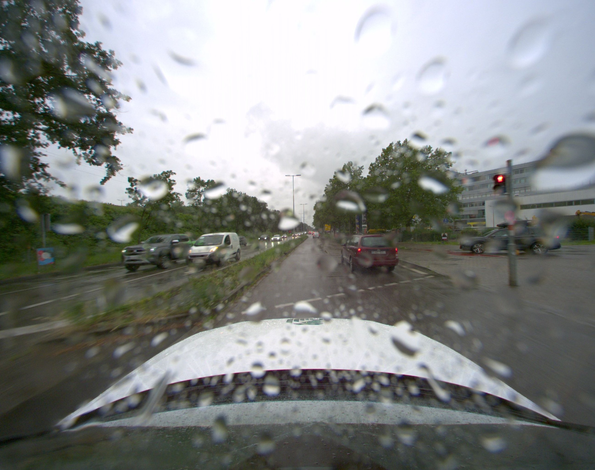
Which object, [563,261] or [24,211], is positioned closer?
[563,261]

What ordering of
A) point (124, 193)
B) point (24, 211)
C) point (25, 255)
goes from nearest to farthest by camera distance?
1. point (24, 211)
2. point (25, 255)
3. point (124, 193)

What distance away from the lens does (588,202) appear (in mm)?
57531

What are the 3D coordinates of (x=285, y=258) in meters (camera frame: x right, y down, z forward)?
(-0.98, 1.49, 13.29)

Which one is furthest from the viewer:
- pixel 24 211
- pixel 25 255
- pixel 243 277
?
pixel 25 255

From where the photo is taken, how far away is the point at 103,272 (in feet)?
47.0

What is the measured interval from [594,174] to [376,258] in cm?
11356

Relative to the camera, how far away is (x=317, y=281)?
704 cm

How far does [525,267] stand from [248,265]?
36.4 feet

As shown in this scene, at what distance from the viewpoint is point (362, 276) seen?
755 cm

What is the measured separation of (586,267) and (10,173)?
1043 inches

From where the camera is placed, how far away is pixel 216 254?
1082cm

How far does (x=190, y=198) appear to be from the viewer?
154ft

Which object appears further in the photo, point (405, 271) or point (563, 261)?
point (563, 261)

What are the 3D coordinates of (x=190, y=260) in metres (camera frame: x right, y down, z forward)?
(-5.24, 1.24, 10.49)

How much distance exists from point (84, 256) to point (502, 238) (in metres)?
31.1

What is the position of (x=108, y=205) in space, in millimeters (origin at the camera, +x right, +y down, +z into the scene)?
(-27491, -4034, 31652)

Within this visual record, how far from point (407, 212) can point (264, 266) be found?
2881cm

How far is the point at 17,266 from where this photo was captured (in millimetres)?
13345

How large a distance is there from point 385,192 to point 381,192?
0.78 metres

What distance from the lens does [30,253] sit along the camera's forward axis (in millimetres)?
15772

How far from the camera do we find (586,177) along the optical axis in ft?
240
